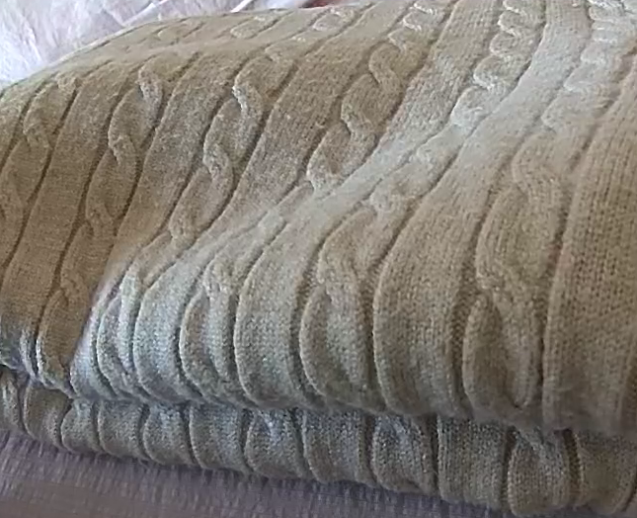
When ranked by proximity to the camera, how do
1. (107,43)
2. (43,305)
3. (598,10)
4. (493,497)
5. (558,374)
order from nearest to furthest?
(558,374)
(493,497)
(43,305)
(598,10)
(107,43)

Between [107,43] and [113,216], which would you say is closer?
[113,216]

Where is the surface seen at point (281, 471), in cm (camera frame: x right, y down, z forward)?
(-0.9, 4.3, 12.3)

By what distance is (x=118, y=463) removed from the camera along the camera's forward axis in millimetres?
140

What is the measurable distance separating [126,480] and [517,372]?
0.317ft

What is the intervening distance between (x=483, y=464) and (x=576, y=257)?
0.044 metres

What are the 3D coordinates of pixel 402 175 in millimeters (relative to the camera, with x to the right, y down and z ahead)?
(15, -16, 112)

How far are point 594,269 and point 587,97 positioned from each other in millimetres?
50

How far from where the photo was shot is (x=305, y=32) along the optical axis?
172 mm

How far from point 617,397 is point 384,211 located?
4.7 centimetres

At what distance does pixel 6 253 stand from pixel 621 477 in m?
0.144

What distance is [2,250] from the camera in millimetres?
137

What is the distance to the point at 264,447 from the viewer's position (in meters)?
0.121

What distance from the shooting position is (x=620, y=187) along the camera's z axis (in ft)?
0.282

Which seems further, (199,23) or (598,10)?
(199,23)

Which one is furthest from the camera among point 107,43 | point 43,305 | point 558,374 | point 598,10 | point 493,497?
point 107,43

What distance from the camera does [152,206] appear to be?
0.142 meters

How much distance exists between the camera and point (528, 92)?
123mm

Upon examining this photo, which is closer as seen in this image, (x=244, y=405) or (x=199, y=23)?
(x=244, y=405)

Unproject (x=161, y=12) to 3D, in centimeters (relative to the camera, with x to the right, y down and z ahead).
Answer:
(-9.8, -14.9, 33.7)

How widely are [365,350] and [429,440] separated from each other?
28 mm

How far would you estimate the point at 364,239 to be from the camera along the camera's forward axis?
0.097 metres

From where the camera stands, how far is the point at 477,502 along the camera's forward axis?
106 millimetres
